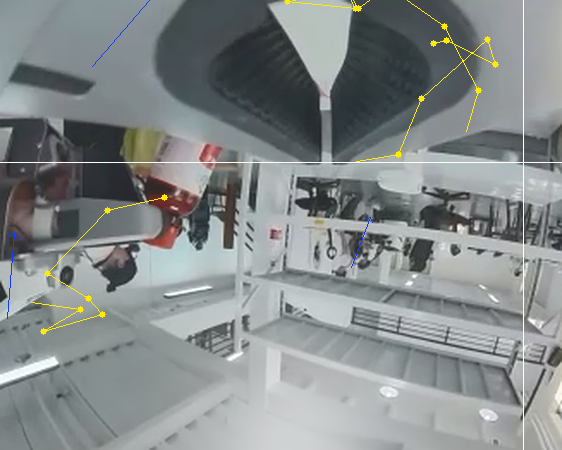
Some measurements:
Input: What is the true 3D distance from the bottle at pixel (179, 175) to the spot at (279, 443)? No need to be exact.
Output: 247 centimetres
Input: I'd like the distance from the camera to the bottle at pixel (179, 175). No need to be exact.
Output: 21 centimetres
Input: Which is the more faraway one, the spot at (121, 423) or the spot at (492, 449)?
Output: the spot at (121, 423)
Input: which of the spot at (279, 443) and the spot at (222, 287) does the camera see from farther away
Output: the spot at (222, 287)
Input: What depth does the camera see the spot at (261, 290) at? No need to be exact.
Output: 229 centimetres
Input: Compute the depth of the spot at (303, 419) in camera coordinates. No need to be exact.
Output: 200 centimetres
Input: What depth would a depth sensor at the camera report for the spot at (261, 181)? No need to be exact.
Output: 231 centimetres
